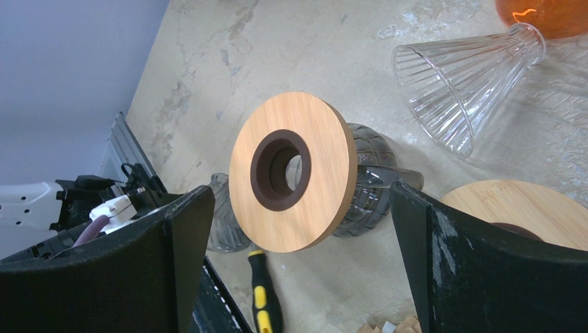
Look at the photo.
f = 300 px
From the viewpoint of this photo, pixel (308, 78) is 36 centimeters away.
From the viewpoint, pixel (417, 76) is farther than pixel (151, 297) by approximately 19 centimeters.
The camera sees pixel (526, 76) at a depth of 22 centimeters.
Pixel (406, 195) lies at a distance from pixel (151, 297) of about 10 centimeters.
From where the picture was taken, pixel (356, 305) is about 29 centimeters away.
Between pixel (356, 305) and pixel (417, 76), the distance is 22 centimeters.
